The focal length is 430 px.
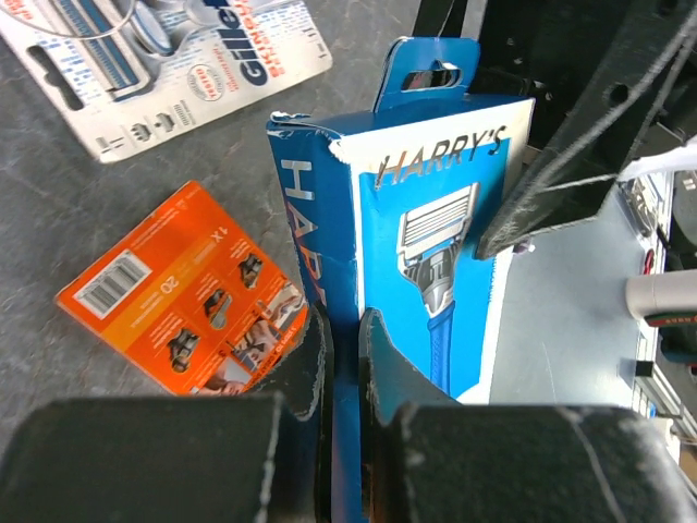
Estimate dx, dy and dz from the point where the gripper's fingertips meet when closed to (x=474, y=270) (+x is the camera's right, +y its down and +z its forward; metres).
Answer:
(0.055, -0.015, 0.040)

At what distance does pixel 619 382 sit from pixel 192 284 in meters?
0.676

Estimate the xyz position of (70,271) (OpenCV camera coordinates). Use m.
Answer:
(-0.156, 0.005, 0.232)

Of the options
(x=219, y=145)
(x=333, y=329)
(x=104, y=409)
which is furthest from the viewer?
(x=219, y=145)

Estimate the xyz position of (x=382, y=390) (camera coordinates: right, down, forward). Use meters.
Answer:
(0.005, 0.023, 0.078)

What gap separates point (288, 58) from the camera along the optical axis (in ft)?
1.030

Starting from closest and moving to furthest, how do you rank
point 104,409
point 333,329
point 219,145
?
1. point 104,409
2. point 333,329
3. point 219,145

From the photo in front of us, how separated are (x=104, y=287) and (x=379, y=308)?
157mm

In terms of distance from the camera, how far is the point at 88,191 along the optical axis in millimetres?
242

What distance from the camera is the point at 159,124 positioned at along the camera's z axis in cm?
25.2

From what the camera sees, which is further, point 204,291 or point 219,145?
point 219,145

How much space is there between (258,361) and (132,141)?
0.149 metres

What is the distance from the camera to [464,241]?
0.175 m

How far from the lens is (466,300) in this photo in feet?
0.632

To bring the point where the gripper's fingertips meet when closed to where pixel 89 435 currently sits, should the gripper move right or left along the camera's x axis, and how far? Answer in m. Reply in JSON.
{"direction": "left", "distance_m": 0.019}

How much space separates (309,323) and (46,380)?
0.181 meters

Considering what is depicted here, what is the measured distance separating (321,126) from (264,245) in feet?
0.678

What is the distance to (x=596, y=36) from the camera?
0.178 metres

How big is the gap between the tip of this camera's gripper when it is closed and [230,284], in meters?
0.136

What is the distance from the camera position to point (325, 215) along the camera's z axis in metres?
0.119

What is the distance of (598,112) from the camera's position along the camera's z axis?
0.161 meters

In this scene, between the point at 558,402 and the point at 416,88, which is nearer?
the point at 416,88

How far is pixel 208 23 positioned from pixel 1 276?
19.4 cm

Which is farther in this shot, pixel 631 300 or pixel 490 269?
pixel 631 300

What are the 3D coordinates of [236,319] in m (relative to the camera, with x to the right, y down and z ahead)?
(-0.072, 0.035, 0.262)

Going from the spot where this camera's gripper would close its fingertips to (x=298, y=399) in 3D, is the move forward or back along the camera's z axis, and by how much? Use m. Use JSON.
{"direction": "back", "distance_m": 0.077}

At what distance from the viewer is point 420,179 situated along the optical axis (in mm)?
139
